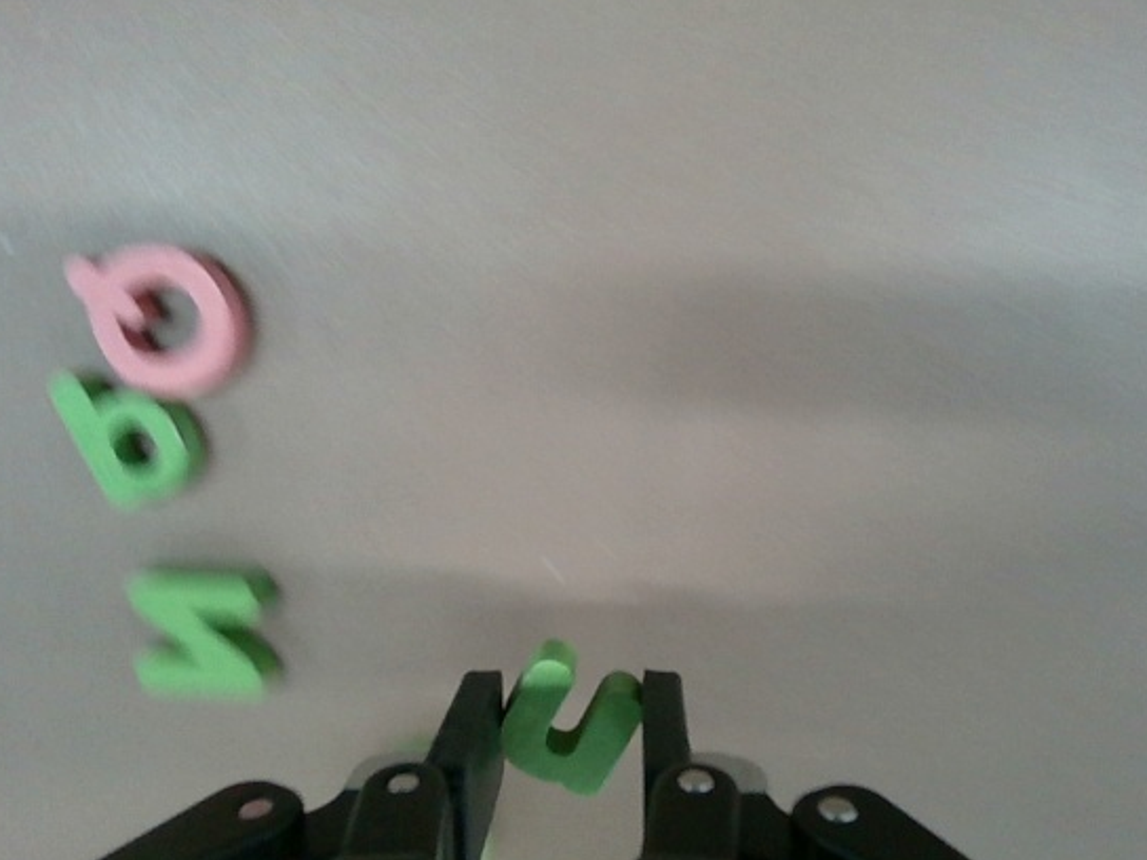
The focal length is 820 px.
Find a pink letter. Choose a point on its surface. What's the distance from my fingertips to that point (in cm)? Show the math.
Where the fingertips would meet: at (569, 749), depth: about 16.4 cm
Pink letter: at (119, 289), depth: about 18.2 cm
Ahead = object depth - fingertip depth = 18.2 - 16.4 = 1.8 cm
Right of the fingertips: about -10.2 cm
Down from the fingertips: about -9.6 cm
Total distance = sqrt(ahead^2 + right^2 + down^2) = sqrt(1.8^2 + (-10.2)^2 + (-9.6)^2) = 14.1 cm
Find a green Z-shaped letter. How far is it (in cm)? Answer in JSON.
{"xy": [207, 612], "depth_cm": 19.8}
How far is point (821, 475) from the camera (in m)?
0.197
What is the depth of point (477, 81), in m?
0.178
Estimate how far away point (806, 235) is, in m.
0.184
